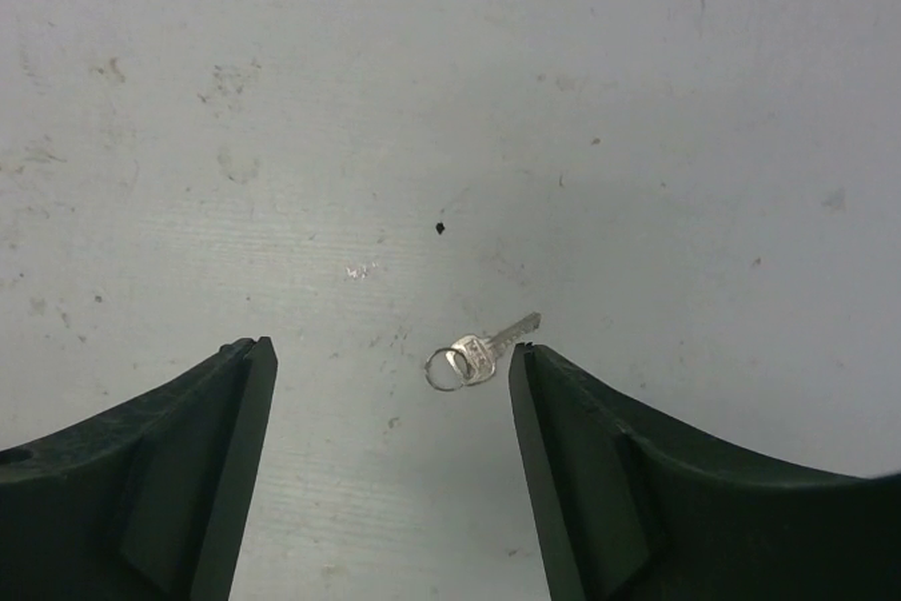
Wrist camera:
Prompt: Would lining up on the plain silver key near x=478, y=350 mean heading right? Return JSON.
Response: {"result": true}

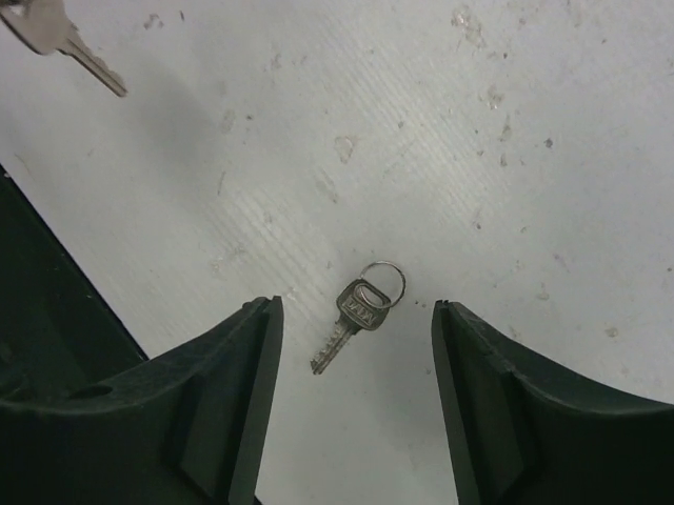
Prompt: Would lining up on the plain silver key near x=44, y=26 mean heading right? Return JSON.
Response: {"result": false}

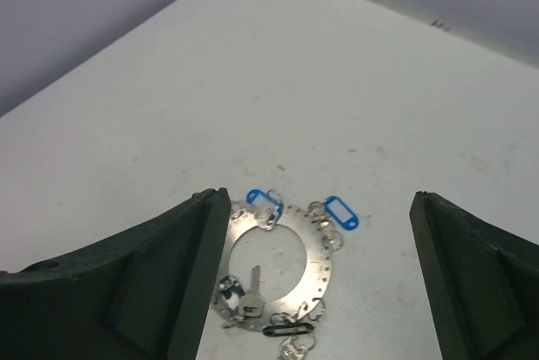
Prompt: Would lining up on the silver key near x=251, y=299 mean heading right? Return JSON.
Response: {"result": false}

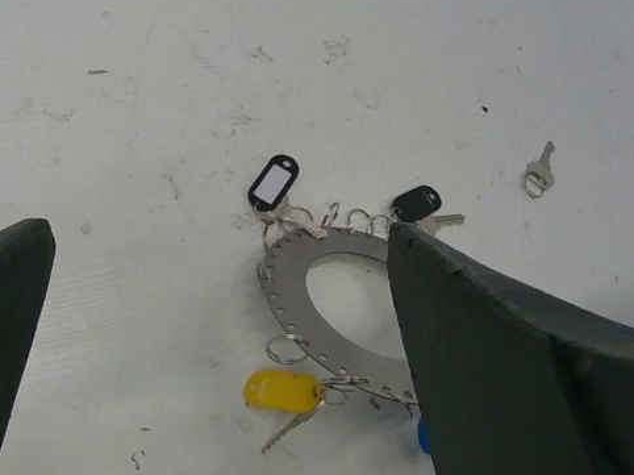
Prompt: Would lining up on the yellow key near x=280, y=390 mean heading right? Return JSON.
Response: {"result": true}

